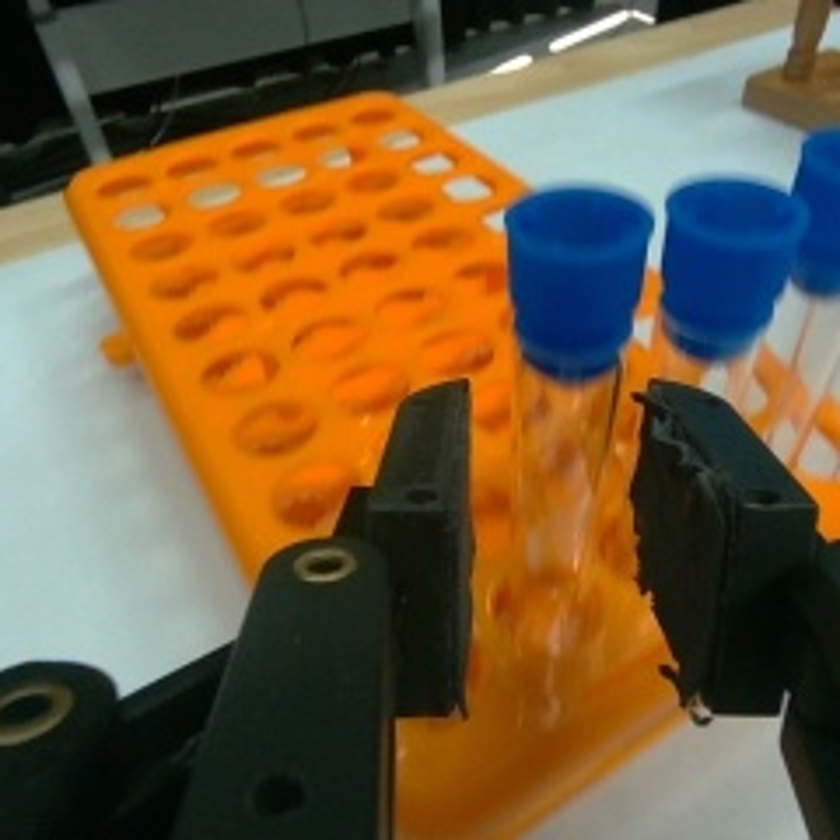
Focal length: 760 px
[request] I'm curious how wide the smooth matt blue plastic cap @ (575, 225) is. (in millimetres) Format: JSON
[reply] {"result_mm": 13}
